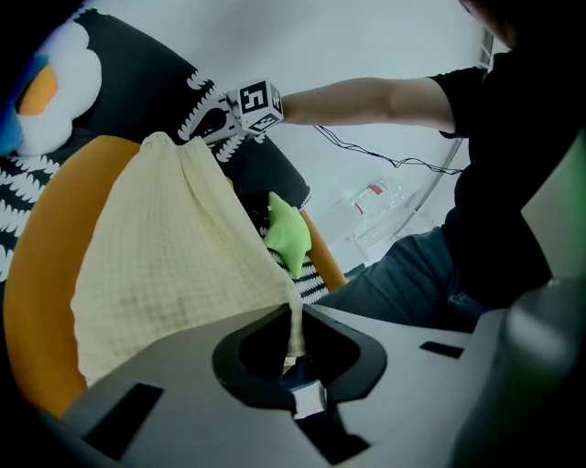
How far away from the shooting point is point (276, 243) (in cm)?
48.9

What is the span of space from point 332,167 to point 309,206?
0.33 m

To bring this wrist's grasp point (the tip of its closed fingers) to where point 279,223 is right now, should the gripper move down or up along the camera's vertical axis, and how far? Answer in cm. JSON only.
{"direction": "up", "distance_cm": 9.8}

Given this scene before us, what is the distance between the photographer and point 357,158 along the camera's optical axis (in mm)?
771

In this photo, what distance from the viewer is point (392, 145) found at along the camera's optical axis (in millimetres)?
763

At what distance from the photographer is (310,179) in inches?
30.94

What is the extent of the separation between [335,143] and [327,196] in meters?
0.42

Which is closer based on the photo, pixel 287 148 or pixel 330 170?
pixel 287 148

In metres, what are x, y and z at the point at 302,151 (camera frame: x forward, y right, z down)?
(0.599, 0.043, -0.398)

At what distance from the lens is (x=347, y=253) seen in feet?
6.96

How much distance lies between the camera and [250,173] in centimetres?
48.6

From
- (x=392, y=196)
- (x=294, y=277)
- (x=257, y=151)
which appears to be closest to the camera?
(x=257, y=151)

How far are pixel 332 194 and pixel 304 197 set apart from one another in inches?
13.14

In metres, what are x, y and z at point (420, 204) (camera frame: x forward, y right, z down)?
(2.860, 3.356, -0.807)

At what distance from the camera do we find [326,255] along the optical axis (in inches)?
29.19

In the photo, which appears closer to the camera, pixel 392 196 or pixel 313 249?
pixel 313 249

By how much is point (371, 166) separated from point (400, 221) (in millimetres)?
3631

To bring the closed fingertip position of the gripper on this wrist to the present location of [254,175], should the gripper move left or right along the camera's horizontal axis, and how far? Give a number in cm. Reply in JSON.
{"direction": "left", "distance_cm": 16.1}

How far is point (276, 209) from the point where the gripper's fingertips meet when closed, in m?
0.50

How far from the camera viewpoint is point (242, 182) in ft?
1.60

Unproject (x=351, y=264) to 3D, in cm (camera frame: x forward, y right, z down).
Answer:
(208.3, 91.4, 47.7)

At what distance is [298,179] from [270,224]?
0.954ft

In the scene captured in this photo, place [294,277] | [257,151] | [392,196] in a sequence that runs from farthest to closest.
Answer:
[392,196], [294,277], [257,151]

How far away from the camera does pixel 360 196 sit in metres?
1.13

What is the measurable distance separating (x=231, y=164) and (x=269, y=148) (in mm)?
162

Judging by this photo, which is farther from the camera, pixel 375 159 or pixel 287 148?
pixel 375 159

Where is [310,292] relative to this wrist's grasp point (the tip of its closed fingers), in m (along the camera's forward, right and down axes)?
(0.483, 0.070, 0.210)
